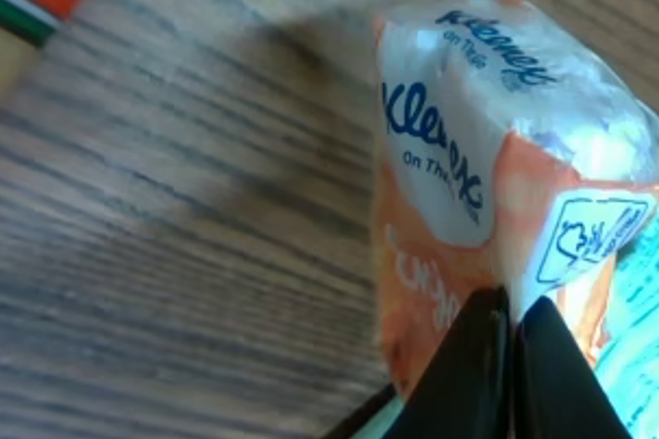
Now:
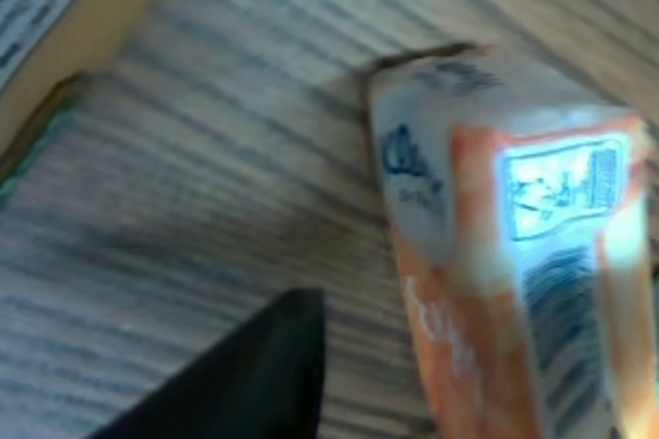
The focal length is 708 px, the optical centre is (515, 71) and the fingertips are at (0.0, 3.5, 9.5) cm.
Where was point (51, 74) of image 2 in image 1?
out of view
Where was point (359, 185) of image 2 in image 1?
[219, 223]
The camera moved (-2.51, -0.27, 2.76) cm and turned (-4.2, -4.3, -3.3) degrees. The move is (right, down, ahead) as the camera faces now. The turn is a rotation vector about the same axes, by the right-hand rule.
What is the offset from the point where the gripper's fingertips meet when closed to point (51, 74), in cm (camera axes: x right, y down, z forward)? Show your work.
Match in image 1: out of view, so can't triangulate
Depth ≈ 8.5 cm
Right of the camera = (x - centre x) × depth / focal length = (51 - 515) × 8.5 / 708 = -5.6 cm
Down from the camera = (y - centre y) × depth / focal length = (74 - 71) × 8.5 / 708 = 0.0 cm
From the fingertips = (right, down, depth) - fingertips = (-5.6, 0.0, 8.5) - (0.0, 3.5, 9.5) = (-5.6, -3.5, -1.0) cm
Between the fingers? no
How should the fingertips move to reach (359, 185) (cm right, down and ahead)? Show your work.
Match in image 1: (219, 223)
Lens distortion: small
With the camera's turn undone = (219, 223) rotated by (4.2, 4.3, 3.3) degrees = (276, 151)
Shift in x = 276 - 359 = -83 px
Pixels from centre = 276 - 515 = -239 px
Depth = (focal length × move right - pixels from centre × move ahead) / shift = (708 × (-2.51) - (-239) × 2.76) / (-83) = (-1777.08 - (-659.64)) / (-83) = -1117.44 / (-83) = 13.5 cm
Right of the camera = (x - centre x) × depth / focal length = (359 - 515) × 13.5 / 708 = -3.0 cm
Down from the camera = (y - centre y) × depth / focal length = (185 - 71) × 13.5 / 708 = 2.2 cm
From the fingertips = (right, down, depth) - fingertips = (-3.0, 2.2, 13.5) - (0.0, 3.5, 9.5) = (-3.0, -1.3, 4.0) cm
Between the fingers? no
